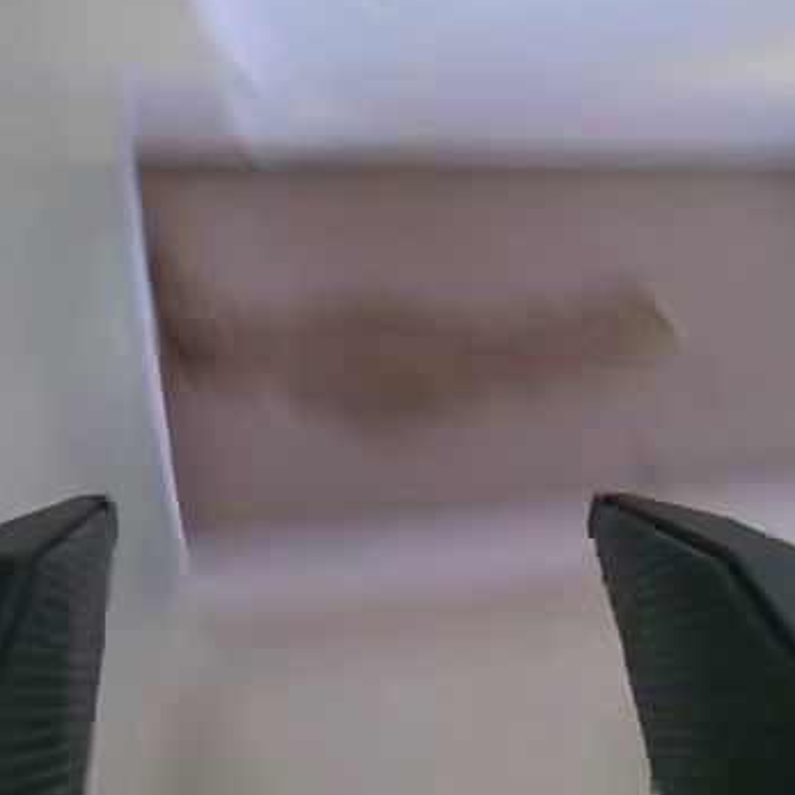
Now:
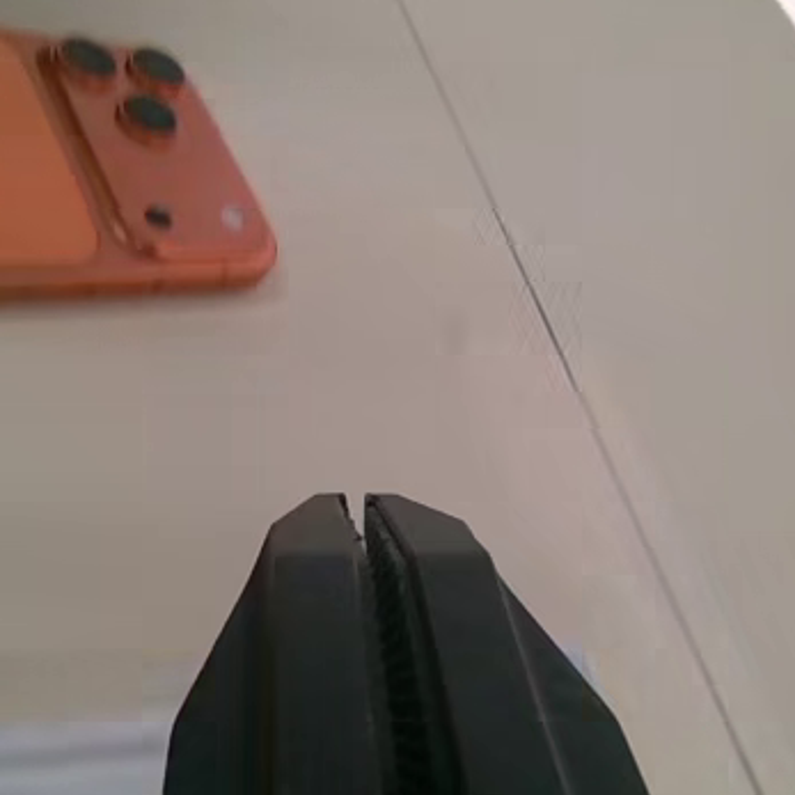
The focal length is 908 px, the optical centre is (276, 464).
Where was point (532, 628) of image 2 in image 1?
on the gripper
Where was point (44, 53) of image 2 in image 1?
out of view
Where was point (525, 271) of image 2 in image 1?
out of view
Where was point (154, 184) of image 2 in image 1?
out of view
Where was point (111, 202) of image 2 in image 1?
out of view
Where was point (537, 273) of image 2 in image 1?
out of view
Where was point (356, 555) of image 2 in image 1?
on the gripper
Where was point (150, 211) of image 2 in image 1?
out of view
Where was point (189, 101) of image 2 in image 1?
out of view
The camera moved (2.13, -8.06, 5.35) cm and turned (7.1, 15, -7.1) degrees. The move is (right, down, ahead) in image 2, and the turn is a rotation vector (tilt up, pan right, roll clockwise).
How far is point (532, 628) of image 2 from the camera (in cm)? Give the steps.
Match in image 1: it moves with the camera, so can't triangulate
Depth ≈ 7.2 cm
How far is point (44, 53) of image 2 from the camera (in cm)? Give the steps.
Match in image 1: out of view, so can't triangulate
Depth ≈ 22.1 cm
